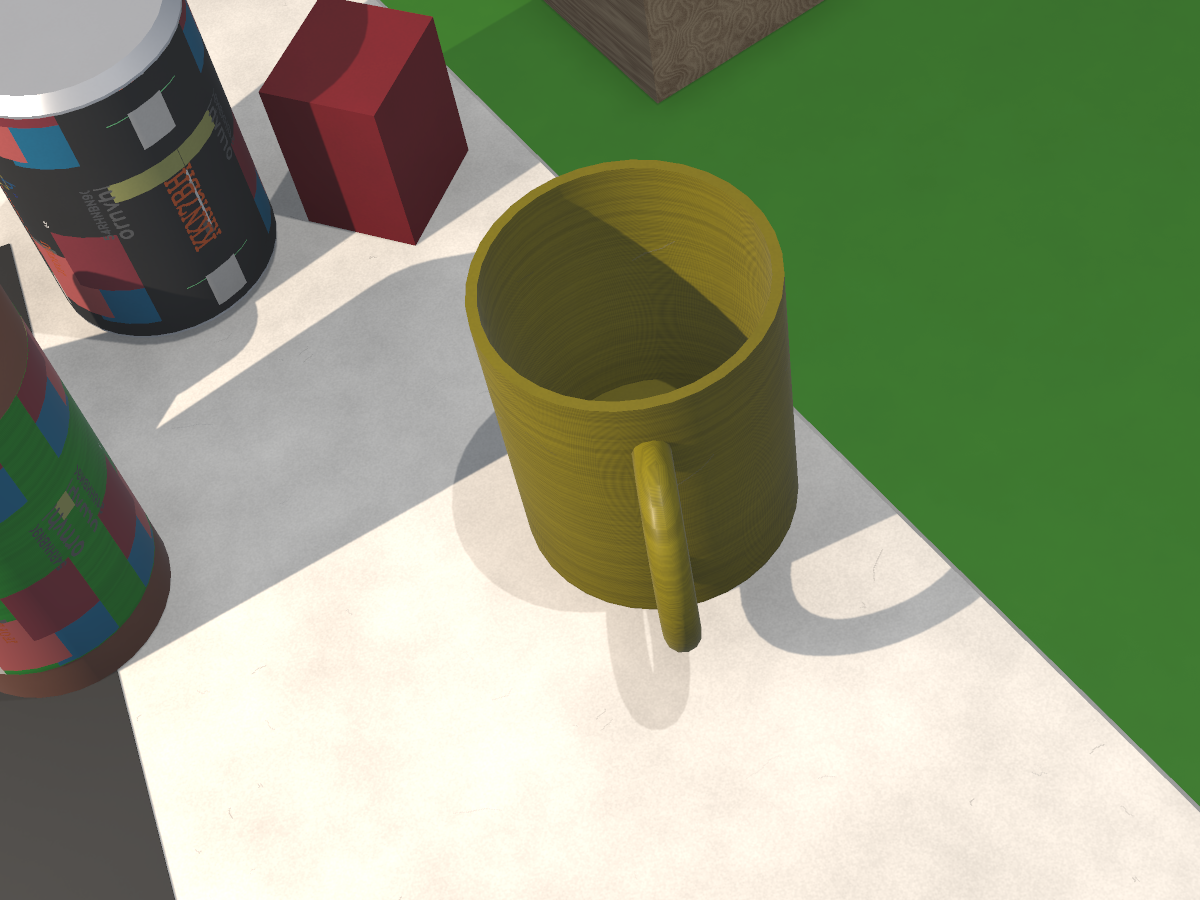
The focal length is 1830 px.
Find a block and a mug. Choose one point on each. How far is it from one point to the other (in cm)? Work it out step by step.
Block: at (366, 118), depth ≈ 55.6 cm
Mug: at (634, 327), depth ≈ 53.5 cm
Offset across the image ≈ 10.4 cm
Depth offset = 55.6 - 53.5 = 2.1 cm
Total distance = √(offset across the image² + depth offset²) = √(10.4² + 2.1²) = 10.6 cm
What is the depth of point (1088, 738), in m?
0.480
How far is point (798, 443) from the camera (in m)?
0.542
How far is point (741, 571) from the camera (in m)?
0.513
